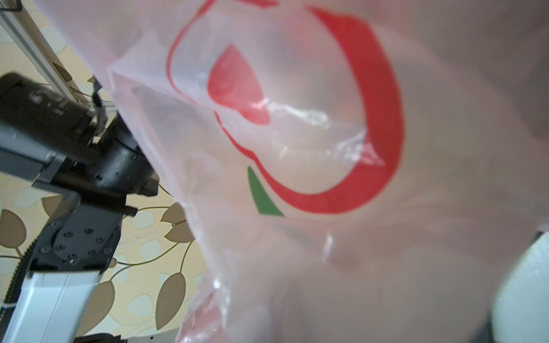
The range from the camera to the surface at (x=107, y=211) is 21.0 cm.
Between the surface at (x=71, y=231) and the surface at (x=83, y=89), the one closer to the camera is the surface at (x=71, y=231).
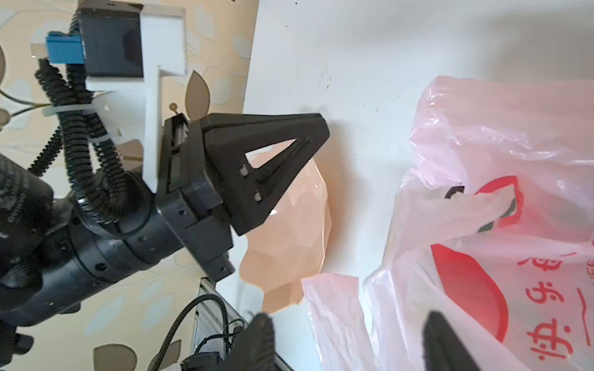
The range from the camera to the surface at (x=474, y=27) is 35.1 cm.
Between the surface at (x=414, y=93) and the surface at (x=189, y=287), the one closer to the camera is the surface at (x=414, y=93).
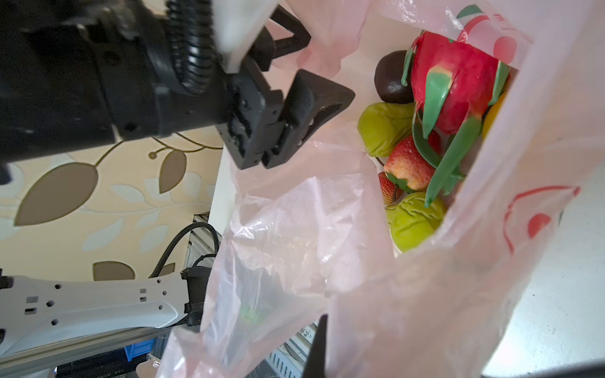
The range from the camera to the surface at (x=255, y=153) is 18.0 cm.
Between the surface at (x=90, y=77) and the surface at (x=395, y=213), the one closer to the camera is the surface at (x=90, y=77).
